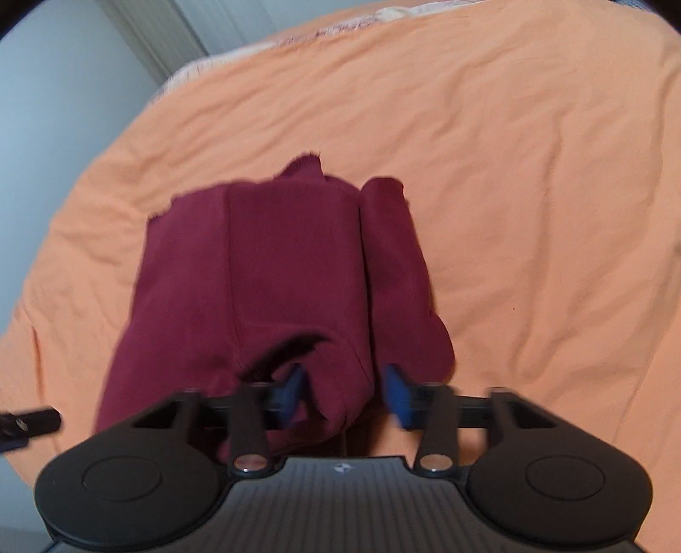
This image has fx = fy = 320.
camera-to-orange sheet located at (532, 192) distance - 8.1 in
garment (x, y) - (276, 264)
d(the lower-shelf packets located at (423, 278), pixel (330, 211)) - Not in view
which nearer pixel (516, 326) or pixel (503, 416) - Pixel (503, 416)
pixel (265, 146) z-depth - 12.8 in
